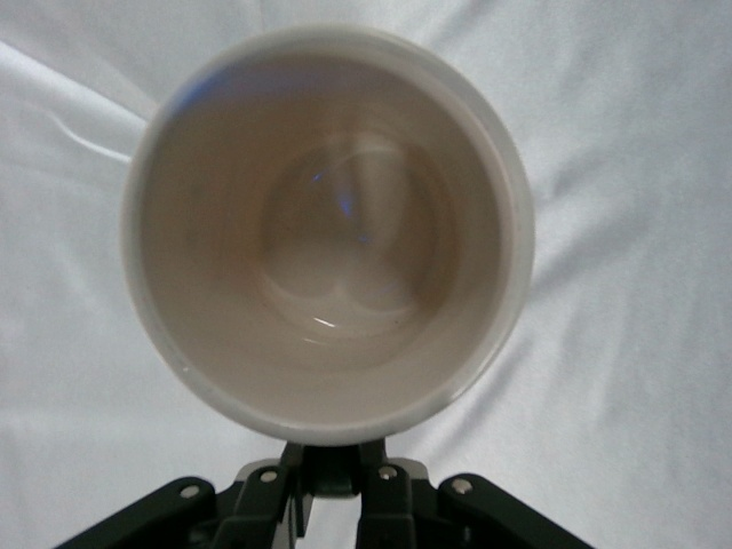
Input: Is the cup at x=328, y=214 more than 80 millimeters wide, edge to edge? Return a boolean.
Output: true
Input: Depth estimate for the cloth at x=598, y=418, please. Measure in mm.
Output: 252
